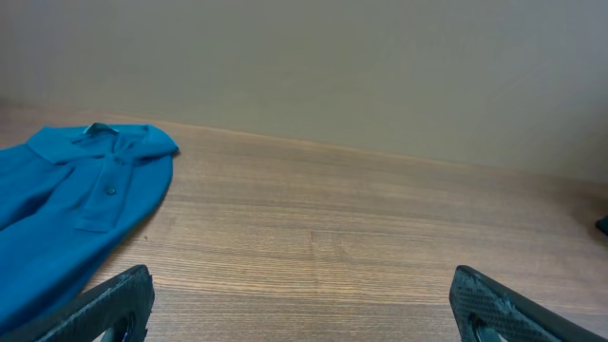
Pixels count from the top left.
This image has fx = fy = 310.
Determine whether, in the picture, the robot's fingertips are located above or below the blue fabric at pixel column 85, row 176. Below.
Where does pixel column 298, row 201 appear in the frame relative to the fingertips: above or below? Above.
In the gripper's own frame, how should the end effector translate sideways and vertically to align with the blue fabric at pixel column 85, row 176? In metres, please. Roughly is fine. Left 0.26 meters, down 0.10 meters.
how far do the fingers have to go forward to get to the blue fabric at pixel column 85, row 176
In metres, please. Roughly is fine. Around 0.26 meters.
